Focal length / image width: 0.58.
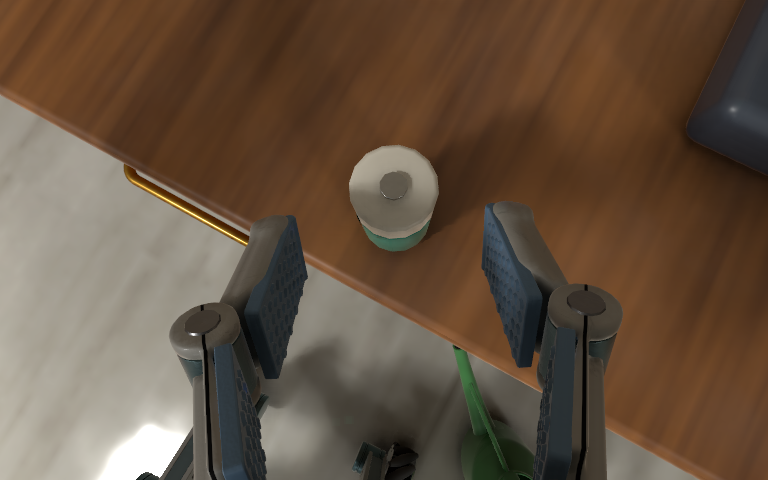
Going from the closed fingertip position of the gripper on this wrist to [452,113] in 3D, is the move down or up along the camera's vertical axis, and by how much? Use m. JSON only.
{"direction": "up", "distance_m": 0.069}

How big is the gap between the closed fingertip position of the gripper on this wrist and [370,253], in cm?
7.8

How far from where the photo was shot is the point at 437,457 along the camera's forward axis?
38.21 inches

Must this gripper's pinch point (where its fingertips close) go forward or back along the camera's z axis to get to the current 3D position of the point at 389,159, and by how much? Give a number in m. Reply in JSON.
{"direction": "forward", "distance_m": 0.024}

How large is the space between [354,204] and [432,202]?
0.03 meters

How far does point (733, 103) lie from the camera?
18.4cm

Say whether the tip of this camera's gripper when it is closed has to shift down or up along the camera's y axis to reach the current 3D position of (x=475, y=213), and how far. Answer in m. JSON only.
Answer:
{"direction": "up", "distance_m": 0.019}

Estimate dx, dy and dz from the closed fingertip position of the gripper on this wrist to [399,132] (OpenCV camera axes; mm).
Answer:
(5, -59, 86)

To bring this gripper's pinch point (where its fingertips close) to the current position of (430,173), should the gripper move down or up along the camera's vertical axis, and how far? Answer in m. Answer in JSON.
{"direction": "up", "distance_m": 0.030}

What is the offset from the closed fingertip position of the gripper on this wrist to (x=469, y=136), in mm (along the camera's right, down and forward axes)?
(39, -57, 84)

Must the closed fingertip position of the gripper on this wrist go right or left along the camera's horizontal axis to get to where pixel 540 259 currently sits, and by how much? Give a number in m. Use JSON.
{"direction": "right", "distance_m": 0.036}

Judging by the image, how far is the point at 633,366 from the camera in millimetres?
202

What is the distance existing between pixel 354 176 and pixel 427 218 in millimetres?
30

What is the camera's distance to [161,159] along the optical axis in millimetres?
225

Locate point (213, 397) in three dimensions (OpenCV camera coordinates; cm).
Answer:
(-3.2, 3.0, 8.5)

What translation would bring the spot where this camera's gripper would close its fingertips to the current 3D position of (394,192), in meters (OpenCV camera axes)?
(0.001, -0.023, 0.020)

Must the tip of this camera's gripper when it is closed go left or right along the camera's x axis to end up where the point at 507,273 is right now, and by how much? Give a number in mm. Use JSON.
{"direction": "right", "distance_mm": 29}

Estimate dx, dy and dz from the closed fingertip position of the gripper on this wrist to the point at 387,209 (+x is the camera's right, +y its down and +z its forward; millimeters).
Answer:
(-1, -17, 21)

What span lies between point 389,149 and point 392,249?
0.06 meters

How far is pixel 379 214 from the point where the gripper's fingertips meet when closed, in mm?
27
